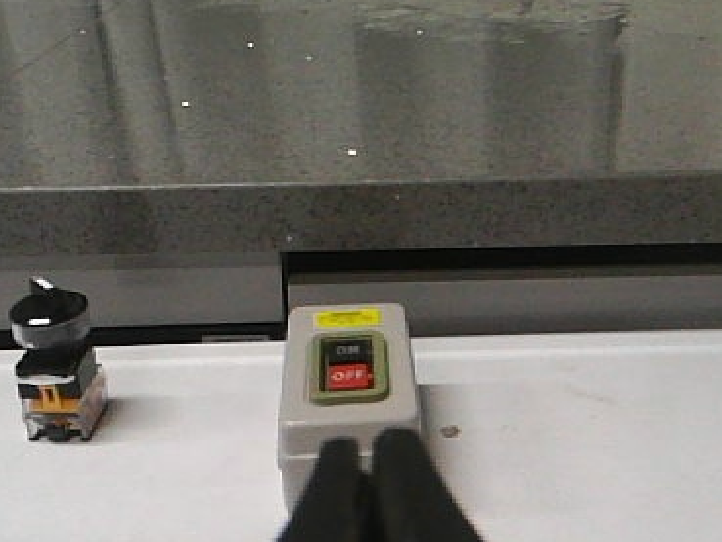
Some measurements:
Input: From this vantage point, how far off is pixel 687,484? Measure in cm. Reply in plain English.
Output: The range from the camera to pixel 687,484 is 41.7cm.
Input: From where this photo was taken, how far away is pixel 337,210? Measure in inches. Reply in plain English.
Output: The depth of pixel 337,210 is 19.6in.
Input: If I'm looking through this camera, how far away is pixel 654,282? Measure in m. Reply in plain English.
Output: Pixel 654,282 has a depth from the camera of 0.531m.
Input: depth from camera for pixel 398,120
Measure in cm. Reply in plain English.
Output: The distance from the camera to pixel 398,120 is 60.1cm.
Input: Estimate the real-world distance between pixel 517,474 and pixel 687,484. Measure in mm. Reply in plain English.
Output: The straight-line distance between pixel 517,474 and pixel 687,484 is 72mm.
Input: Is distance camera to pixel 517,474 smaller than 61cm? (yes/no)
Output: Yes
